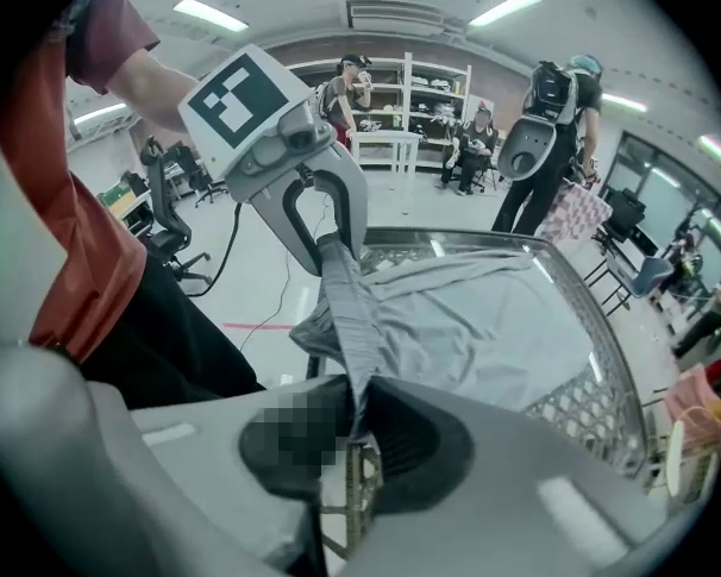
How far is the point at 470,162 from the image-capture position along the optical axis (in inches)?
78.61

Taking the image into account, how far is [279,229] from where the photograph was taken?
0.502 feet

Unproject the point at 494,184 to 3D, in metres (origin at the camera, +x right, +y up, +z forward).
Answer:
(2.605, 2.018, 2.710)

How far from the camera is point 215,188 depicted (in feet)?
8.696

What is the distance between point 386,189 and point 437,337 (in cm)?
253.8

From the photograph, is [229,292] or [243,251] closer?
[229,292]

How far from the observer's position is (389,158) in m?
2.968

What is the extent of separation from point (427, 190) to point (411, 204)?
617 millimetres

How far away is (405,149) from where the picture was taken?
8.393 ft

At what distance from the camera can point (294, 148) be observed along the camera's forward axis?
0.381 feet

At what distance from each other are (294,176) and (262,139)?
0.041 metres

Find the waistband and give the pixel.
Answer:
(350, 342)

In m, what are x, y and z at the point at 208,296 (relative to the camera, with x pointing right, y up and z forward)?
(-1.143, -0.064, 1.117)

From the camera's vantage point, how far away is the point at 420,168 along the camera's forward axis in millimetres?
3021

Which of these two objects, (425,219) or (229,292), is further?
(425,219)

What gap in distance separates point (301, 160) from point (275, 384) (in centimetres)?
96.4

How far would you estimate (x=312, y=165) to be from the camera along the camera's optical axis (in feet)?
0.437

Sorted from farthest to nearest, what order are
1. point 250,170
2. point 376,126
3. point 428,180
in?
1. point 428,180
2. point 376,126
3. point 250,170
